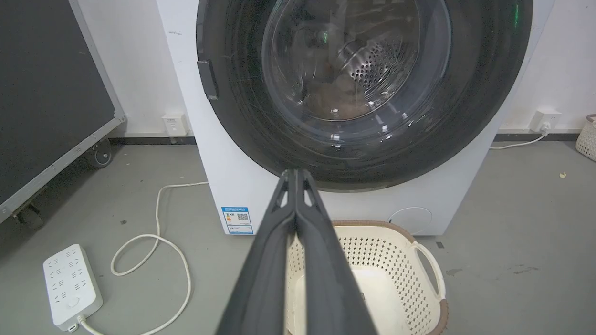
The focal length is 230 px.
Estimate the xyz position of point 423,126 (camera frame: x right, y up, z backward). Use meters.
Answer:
(0.232, 0.075, -0.421)

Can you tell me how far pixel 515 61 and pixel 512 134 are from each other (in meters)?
0.984

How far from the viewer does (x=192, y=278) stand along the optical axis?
0.606m

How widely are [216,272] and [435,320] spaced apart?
19.86 inches

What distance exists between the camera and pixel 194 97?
0.428 metres

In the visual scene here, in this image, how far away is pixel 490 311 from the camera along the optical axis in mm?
514

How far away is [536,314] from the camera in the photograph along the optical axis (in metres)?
0.498

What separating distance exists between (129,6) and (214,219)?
852mm

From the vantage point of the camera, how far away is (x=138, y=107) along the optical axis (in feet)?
3.508

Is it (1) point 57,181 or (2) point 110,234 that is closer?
(2) point 110,234

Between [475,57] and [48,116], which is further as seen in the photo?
[48,116]

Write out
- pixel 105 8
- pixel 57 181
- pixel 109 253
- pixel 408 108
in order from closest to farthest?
pixel 408 108
pixel 109 253
pixel 105 8
pixel 57 181

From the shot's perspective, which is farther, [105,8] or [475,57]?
[105,8]

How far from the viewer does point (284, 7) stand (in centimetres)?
35.9

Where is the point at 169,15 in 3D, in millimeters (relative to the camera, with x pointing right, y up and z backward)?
(-202, 238, -351)

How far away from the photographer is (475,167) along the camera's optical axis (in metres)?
0.500

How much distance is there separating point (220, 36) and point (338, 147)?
0.927ft

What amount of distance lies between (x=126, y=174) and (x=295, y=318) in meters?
0.933

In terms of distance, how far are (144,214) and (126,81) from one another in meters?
0.617

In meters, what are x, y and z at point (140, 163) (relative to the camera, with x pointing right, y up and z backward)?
(-0.722, 0.018, -1.056)

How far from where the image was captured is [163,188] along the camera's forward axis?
901 millimetres

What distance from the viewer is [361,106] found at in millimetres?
473

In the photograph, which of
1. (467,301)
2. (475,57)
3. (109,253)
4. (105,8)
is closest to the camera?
(475,57)
